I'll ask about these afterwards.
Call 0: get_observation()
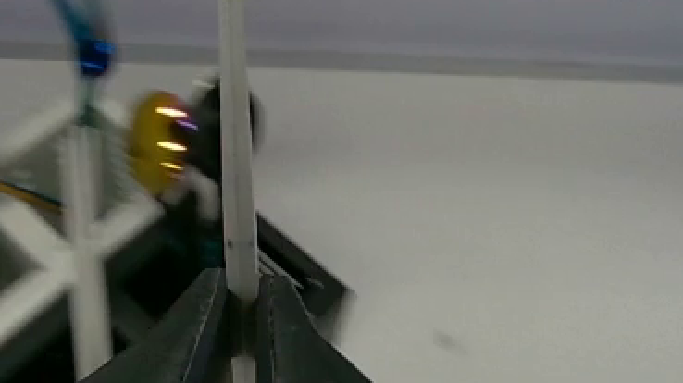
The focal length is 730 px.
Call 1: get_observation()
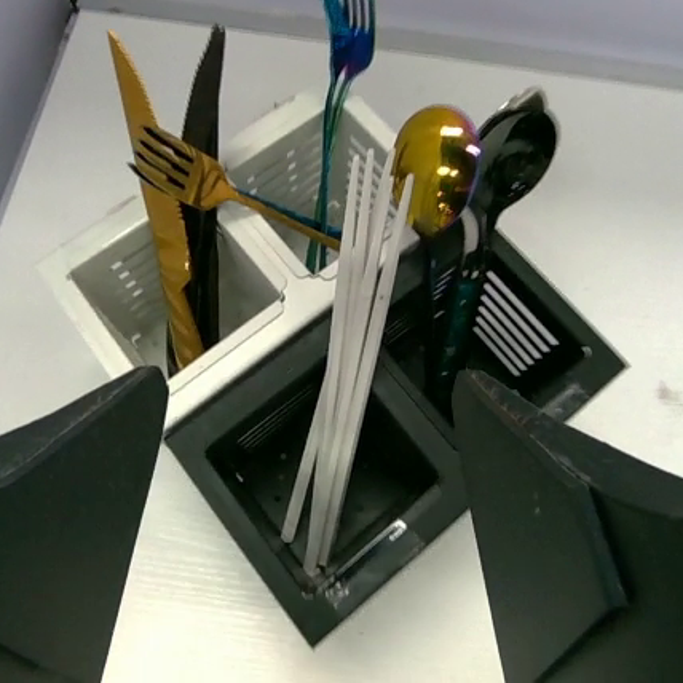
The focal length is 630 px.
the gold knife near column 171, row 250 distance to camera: 310 millimetres
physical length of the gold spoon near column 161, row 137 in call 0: 51 millimetres
